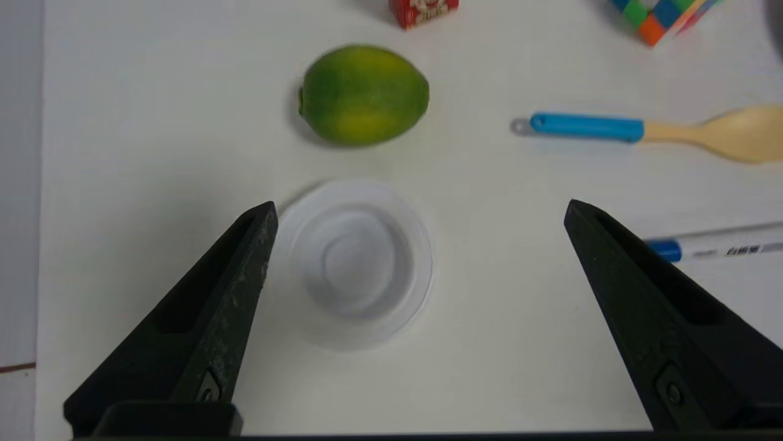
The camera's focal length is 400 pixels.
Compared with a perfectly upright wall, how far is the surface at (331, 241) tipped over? 90°.
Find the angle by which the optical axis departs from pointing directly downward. 13°.
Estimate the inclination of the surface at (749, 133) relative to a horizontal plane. 5°.
